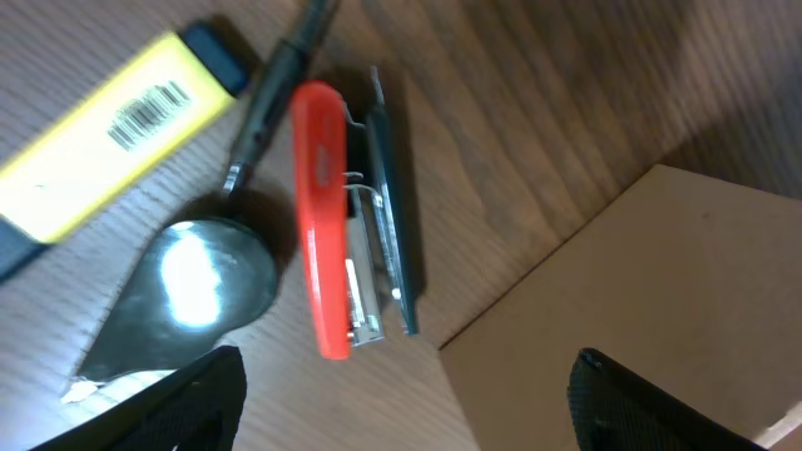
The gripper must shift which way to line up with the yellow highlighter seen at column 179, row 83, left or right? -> Confirmed: left.
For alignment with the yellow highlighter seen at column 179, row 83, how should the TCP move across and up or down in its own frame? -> You'd move 6.4 centimetres to the left and 5.8 centimetres up.
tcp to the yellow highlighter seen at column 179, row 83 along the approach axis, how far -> The yellow highlighter seen at column 179, row 83 is 5.2 centimetres ahead.
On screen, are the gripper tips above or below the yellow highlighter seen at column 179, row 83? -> In the picture, the gripper tips are below the yellow highlighter seen at column 179, row 83.
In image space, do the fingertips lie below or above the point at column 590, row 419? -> The fingertips appear above the point at column 590, row 419 in the picture.
